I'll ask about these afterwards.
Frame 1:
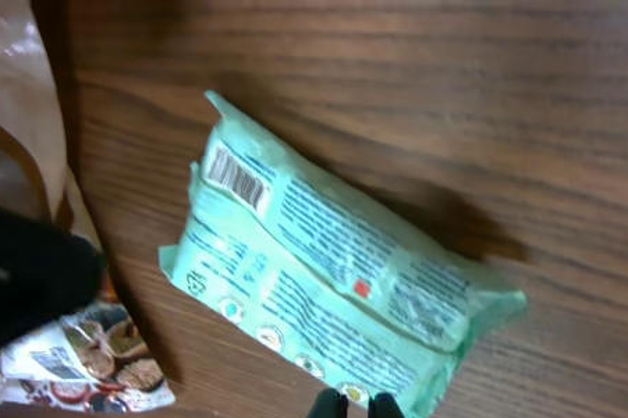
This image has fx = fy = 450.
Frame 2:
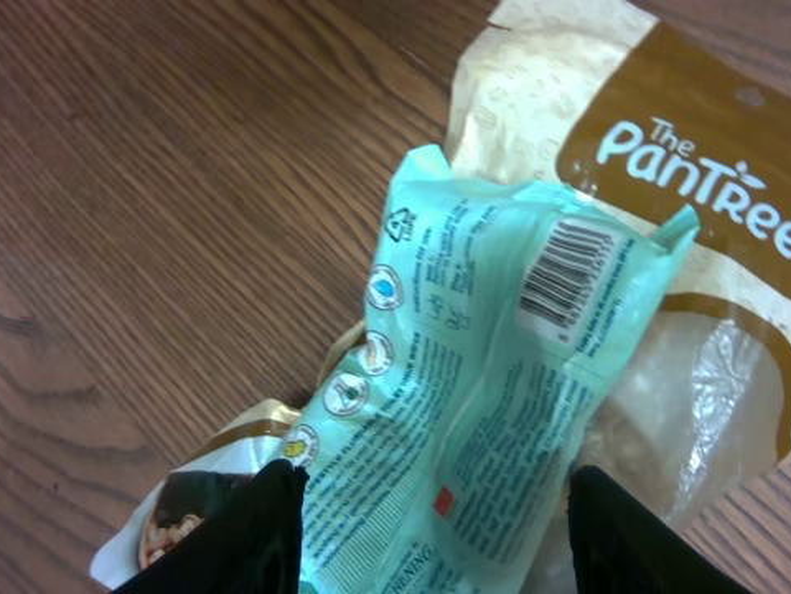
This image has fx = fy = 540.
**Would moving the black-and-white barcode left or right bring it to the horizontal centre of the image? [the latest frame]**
Left.

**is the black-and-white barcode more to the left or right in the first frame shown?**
Left.

